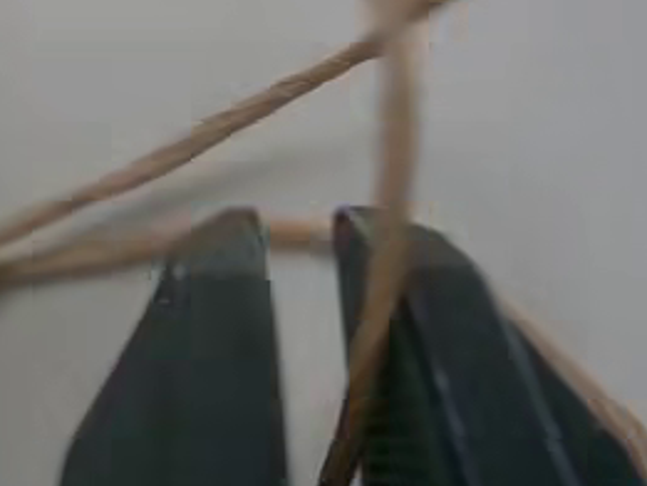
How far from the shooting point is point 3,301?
0.122m

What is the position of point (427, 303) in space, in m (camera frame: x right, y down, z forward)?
(0.007, 0.004, 0.074)

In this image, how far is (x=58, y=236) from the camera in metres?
0.125

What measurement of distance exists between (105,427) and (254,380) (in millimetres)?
10

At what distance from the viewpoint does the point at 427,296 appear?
74 millimetres

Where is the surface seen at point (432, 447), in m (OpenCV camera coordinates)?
(0.007, 0.013, 0.068)

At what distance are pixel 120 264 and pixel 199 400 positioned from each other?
0.061 metres

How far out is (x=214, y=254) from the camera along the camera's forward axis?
0.076m

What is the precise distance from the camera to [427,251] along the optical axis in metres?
0.078

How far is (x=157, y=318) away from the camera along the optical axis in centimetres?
7.2

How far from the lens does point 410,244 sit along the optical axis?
0.079 meters

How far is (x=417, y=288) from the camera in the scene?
0.246 ft

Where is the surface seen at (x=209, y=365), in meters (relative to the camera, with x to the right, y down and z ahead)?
(-0.008, 0.008, 0.067)

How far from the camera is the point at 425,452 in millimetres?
69
